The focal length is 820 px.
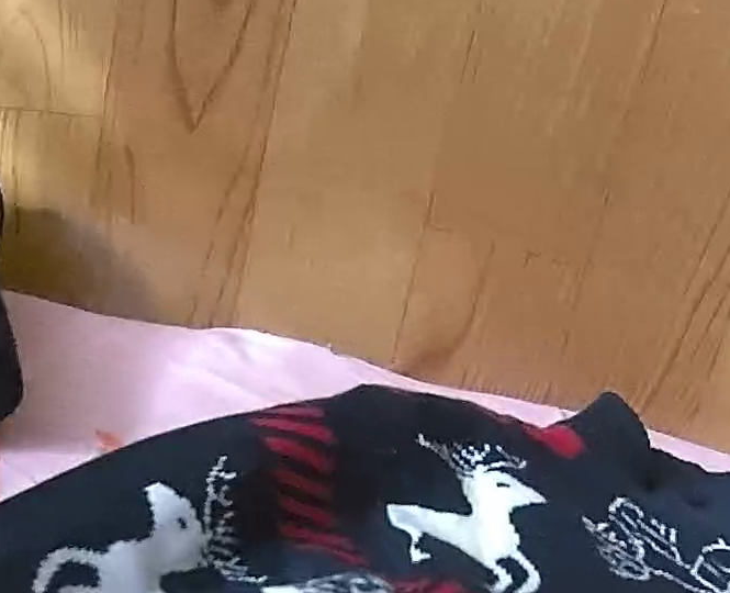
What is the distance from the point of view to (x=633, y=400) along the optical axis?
44.2 centimetres

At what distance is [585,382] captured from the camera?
44.0 centimetres

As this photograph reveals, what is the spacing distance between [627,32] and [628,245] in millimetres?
113

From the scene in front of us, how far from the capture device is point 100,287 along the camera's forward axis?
43.7 centimetres

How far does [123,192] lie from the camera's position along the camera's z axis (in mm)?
426

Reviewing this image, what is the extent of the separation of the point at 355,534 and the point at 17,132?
30.1 centimetres

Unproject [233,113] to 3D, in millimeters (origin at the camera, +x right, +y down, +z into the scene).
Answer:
(-66, -95, 413)

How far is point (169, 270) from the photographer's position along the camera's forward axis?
0.435 meters

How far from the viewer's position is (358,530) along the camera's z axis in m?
0.253

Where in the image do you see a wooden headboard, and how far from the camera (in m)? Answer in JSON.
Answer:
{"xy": [384, 59], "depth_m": 0.402}

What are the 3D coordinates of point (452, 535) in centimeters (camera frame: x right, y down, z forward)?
(2.9, 7.7, 26.0)

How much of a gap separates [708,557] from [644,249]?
7.36 inches

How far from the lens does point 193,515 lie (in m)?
0.218

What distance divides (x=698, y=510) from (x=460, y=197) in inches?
7.62

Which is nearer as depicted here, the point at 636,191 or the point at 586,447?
the point at 586,447

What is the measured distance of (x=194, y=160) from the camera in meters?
0.421

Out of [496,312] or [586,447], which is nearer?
[586,447]

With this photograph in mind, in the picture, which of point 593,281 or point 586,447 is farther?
point 593,281
